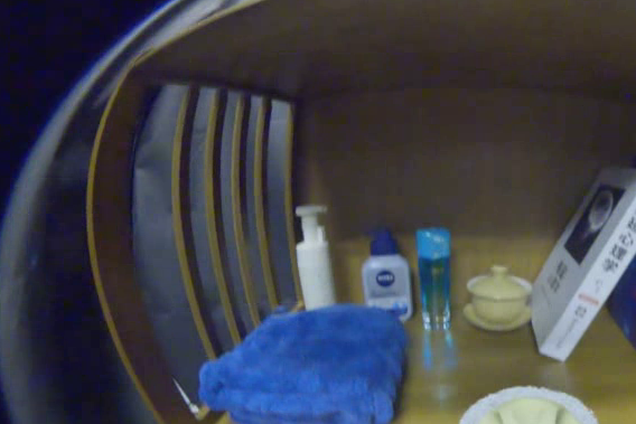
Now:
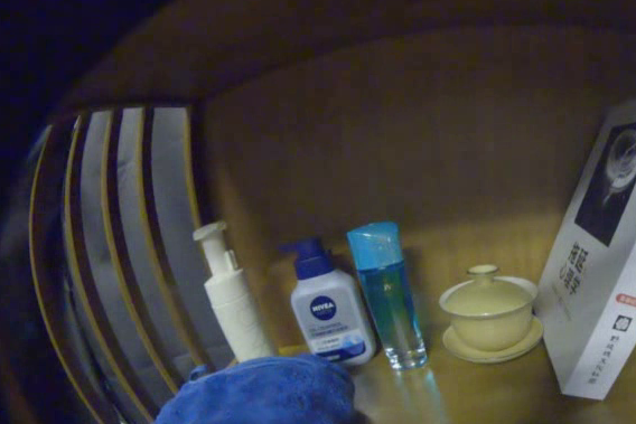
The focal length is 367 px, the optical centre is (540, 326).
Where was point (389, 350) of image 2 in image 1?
[424, 314]
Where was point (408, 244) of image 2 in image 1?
[453, 244]
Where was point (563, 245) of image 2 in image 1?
[553, 261]
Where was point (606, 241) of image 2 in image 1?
[579, 262]
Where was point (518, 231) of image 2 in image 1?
[526, 244]
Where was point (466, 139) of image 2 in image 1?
[501, 177]
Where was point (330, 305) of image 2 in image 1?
[390, 277]
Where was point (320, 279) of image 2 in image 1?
[387, 258]
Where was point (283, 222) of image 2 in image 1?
[357, 212]
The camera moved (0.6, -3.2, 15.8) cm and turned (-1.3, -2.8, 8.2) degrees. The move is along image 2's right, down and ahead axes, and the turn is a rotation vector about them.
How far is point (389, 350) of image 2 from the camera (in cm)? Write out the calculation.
In image 1: (424, 314)
Lens distortion: too large to triangulate
Depth: about 30.2 cm
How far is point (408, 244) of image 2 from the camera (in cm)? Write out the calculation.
In image 1: (453, 244)
Lens distortion: too large to triangulate
Depth: about 33.8 cm
